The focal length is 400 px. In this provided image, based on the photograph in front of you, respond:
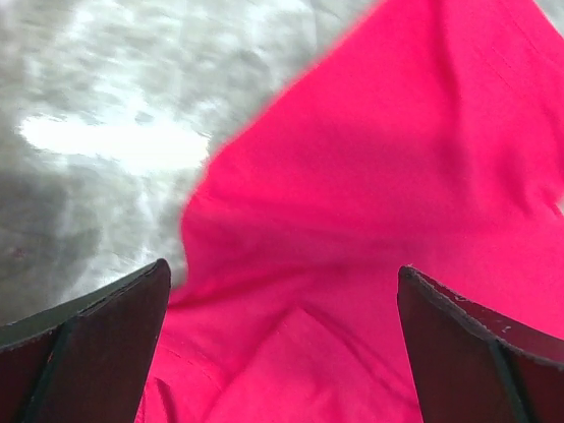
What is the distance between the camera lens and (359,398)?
0.223 metres

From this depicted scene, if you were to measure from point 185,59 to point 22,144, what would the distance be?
0.087 meters

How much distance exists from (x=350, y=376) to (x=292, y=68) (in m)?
0.170

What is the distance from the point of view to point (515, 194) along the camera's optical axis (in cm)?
22.4

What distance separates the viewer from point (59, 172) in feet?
0.642

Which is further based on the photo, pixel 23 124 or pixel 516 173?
pixel 516 173

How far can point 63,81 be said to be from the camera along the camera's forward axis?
0.191 meters

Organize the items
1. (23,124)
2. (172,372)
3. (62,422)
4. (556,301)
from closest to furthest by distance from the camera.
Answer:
1. (62,422)
2. (23,124)
3. (172,372)
4. (556,301)

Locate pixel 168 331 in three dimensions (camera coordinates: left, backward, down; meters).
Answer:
(0.058, -0.205, 0.062)

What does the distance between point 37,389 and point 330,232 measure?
0.518 ft

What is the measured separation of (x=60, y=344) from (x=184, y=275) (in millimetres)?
126

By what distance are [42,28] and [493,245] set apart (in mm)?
257

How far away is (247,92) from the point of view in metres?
0.201

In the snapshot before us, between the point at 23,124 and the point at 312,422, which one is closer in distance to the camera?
the point at 23,124

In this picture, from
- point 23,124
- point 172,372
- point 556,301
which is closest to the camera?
point 23,124

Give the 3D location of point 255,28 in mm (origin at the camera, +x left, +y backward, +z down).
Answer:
(13, -197, -89)

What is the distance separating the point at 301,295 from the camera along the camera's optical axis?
0.216 metres

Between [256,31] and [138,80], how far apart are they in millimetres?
61

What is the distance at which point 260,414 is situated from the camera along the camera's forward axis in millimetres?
218

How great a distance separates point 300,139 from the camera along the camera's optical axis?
8.14 inches

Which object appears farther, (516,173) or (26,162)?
(516,173)

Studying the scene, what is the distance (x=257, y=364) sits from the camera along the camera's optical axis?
0.216 meters

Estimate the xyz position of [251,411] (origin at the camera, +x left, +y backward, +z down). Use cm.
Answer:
(1.7, -21.7, 11.1)
